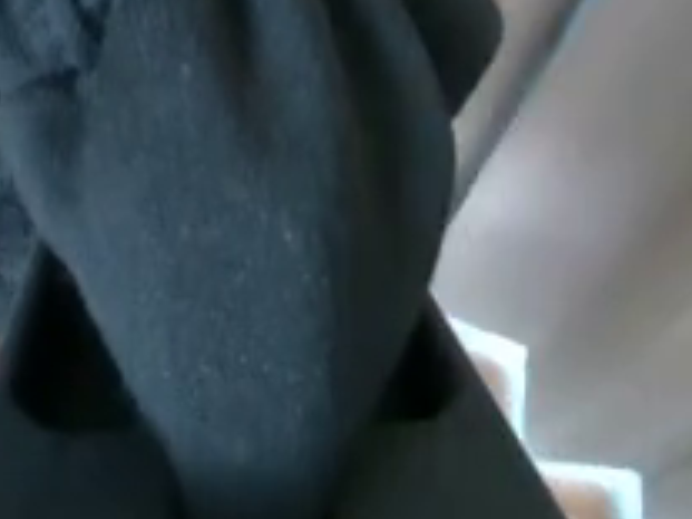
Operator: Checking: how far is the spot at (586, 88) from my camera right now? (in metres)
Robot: About 0.949 metres.
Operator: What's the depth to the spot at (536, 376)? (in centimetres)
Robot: About 126.1 centimetres.
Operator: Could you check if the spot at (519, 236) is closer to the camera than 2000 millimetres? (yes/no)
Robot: Yes.
